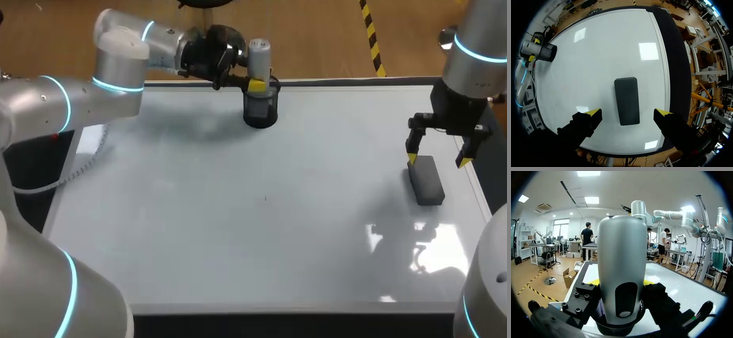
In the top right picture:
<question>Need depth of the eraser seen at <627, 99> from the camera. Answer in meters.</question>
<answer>0.149</answer>
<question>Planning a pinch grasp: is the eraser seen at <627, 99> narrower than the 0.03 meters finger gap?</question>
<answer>No.</answer>
